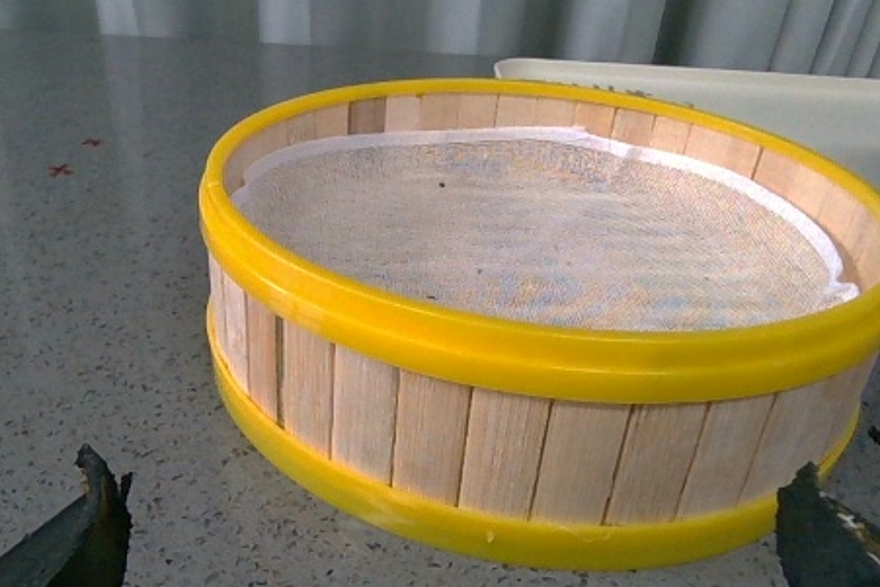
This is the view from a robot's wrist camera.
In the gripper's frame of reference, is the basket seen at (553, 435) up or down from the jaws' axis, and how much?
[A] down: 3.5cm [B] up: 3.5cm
A
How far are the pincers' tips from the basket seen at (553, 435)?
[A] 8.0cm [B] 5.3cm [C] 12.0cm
A
